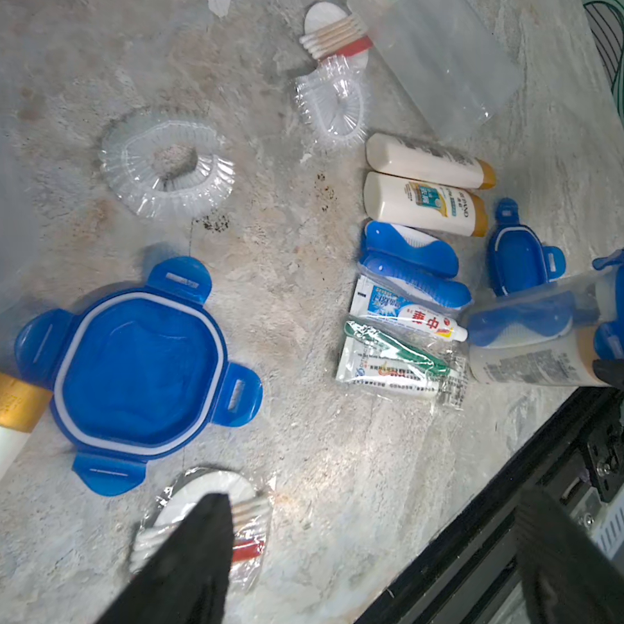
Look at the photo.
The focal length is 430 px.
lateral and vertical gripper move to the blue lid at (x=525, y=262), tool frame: right: 15.3 centimetres; down: 11.2 centimetres
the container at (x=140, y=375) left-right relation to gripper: left
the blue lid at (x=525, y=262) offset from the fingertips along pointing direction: 32.3 centimetres
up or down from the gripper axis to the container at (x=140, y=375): down
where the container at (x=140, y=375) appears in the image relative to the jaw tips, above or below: above
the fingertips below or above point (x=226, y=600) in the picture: above
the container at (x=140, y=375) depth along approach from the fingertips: 12.0 centimetres
